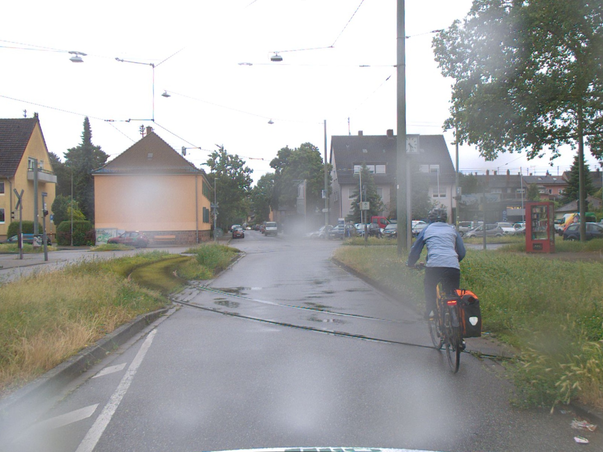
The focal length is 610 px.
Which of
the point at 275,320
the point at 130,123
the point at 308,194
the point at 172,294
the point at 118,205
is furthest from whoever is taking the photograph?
the point at 308,194

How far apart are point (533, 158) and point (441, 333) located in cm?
2829

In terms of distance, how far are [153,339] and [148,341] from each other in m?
0.26

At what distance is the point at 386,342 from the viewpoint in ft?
25.3

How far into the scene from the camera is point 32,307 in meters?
8.05

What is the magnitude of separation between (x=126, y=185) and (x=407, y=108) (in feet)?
147

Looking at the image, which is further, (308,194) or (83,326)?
(308,194)

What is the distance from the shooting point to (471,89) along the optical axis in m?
28.8

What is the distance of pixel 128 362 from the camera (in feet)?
22.6

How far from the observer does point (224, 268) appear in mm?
21696

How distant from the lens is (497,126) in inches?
1132

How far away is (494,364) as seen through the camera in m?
6.14

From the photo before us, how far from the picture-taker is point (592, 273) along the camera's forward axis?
1052 cm

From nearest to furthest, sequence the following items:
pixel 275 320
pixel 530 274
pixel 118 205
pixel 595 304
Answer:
1. pixel 595 304
2. pixel 275 320
3. pixel 530 274
4. pixel 118 205

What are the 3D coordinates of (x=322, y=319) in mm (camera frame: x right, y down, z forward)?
(333, 1455, 9875)

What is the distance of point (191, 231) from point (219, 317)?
1996 inches

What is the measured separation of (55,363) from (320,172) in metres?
72.9

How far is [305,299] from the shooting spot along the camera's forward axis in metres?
12.9

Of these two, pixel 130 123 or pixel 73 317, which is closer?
pixel 73 317

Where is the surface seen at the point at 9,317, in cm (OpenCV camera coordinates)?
(-370, 111, 771)

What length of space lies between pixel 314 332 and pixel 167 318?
285cm

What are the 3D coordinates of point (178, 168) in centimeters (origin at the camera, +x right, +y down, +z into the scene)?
(-1214, -545, 6013)

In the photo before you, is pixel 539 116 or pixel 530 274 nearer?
pixel 530 274
